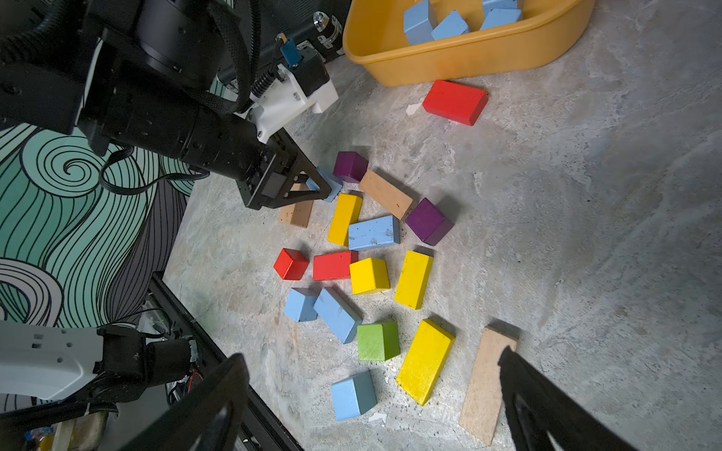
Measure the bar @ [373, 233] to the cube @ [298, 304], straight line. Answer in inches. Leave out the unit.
4.7
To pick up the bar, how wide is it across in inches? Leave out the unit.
1.2
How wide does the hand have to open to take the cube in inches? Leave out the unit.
1.3
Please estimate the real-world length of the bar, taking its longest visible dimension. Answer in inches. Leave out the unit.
2.4
